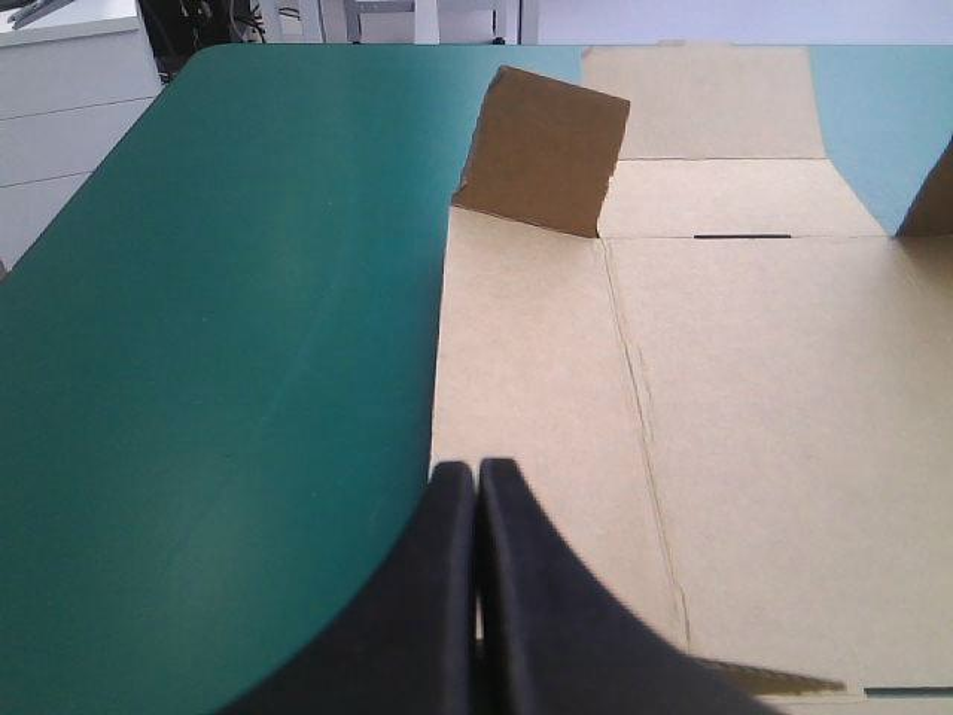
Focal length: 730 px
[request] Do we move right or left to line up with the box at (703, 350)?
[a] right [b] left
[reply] a
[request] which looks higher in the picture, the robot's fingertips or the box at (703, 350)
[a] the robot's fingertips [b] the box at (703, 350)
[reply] b
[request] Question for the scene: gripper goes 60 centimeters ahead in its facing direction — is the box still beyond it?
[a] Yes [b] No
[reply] b
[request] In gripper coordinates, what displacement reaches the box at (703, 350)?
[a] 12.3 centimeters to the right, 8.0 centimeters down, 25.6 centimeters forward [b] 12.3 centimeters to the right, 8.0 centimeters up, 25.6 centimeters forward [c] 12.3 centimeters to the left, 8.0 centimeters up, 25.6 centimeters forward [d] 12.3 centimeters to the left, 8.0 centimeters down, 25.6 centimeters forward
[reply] a
